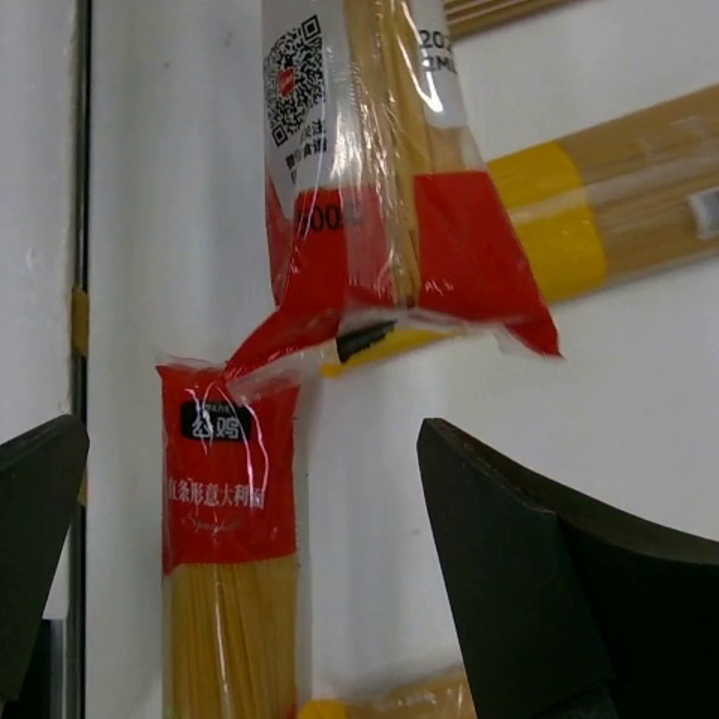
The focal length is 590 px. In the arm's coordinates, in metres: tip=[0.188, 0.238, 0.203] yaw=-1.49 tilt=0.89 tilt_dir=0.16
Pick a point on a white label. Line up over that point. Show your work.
White label: at (713, 205)
Where the gripper would land: (294, 395)
Gap right in the picture ≈ 0.208 m
Gap up in the picture ≈ 0.096 m
Picture right, in the arm's axes = (cos(yaw), sin(yaw)) = (cos(-1.49), sin(-1.49)) = (0.081, -0.997)
Picture up, in the arm's axes = (-sin(yaw), cos(yaw)) = (0.997, 0.081)
Move = gap right × picture right + gap up × picture up = 0.208 × (0.081, -0.997) + 0.096 × (0.997, 0.081) = (0.113, -0.200) m
Goal = tip + move = (0.188, 0.238) + (0.113, -0.200) = (0.301, 0.038) m
Distance to move = √(0.113² + (-0.200)²) = 0.230 m
Lined up to begin with (within 0.02 m)? 0.230 ≥ 0.02, so no
